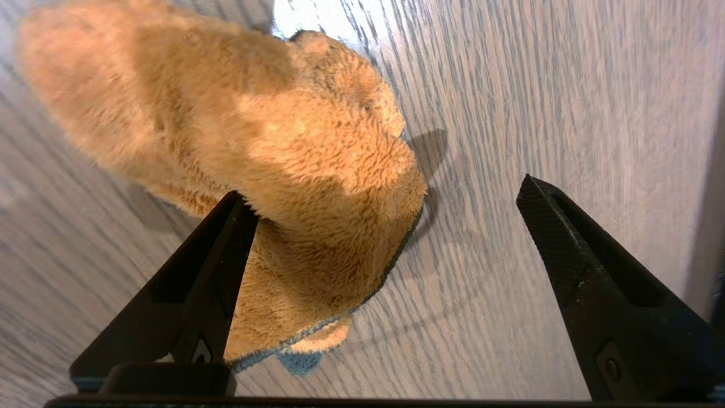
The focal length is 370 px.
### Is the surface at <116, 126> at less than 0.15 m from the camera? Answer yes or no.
Yes.

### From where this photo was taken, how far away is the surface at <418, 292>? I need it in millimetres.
It's 213 mm away.

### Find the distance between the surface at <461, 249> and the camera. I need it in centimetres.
Roughly 21.0 cm from the viewpoint.

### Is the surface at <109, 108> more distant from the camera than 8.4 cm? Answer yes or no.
Yes.

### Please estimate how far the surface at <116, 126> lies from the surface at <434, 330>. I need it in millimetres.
Best guess: 201 mm.

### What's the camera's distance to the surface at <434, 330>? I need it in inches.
Looks like 9.1 in.

